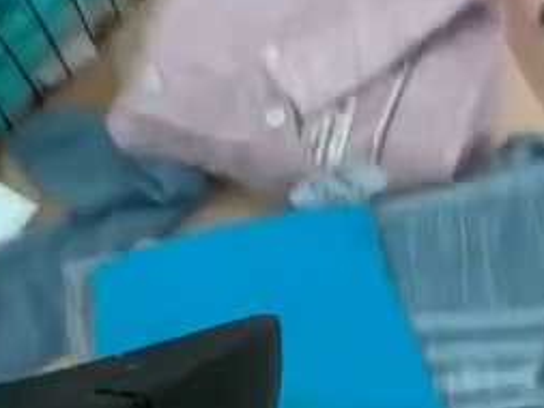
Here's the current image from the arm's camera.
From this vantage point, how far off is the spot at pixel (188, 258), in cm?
37.8 cm
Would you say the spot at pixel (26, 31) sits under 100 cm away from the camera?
yes
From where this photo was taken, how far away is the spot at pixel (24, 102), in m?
0.509 m
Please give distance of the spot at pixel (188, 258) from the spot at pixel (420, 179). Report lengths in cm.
13.3 cm
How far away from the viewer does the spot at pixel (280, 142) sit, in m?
0.399 m
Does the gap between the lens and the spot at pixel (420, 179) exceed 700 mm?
no
